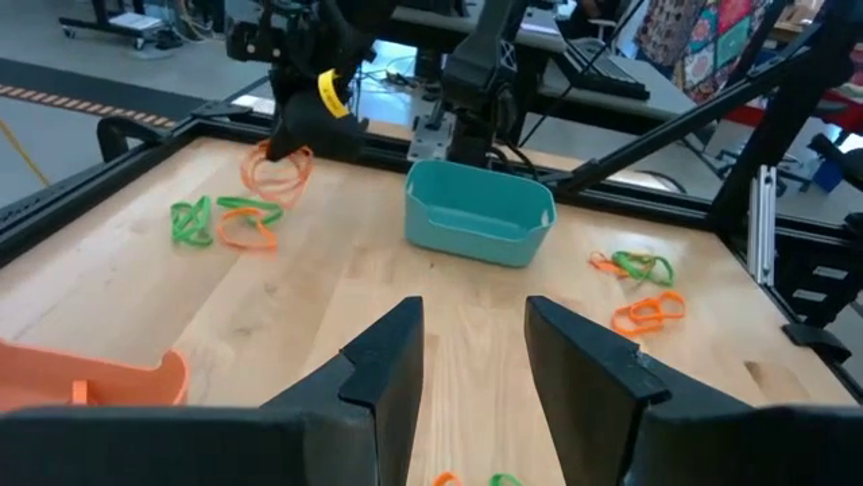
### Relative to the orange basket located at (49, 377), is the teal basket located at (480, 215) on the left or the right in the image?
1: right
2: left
1

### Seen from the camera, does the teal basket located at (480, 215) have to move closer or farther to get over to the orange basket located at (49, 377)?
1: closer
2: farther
1

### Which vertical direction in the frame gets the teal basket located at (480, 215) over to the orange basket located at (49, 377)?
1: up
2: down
2

